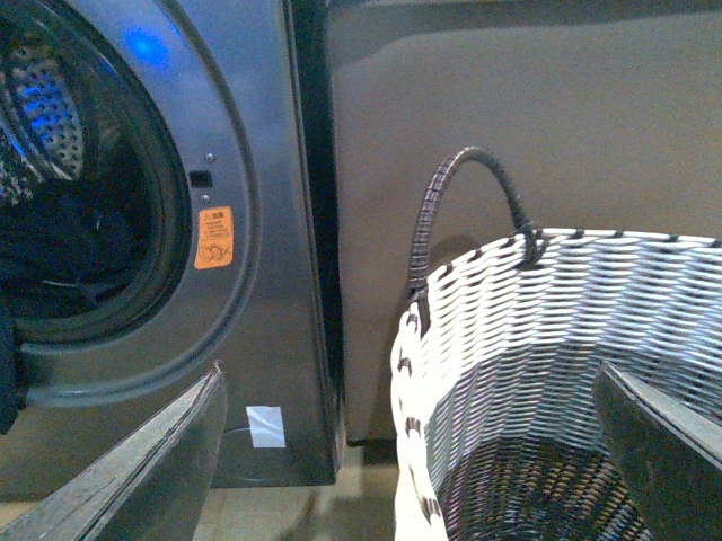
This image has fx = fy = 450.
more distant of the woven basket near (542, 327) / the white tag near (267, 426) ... The white tag.
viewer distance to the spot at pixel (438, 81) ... 0.320 m.
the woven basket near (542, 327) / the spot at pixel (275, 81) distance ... 0.311 m.
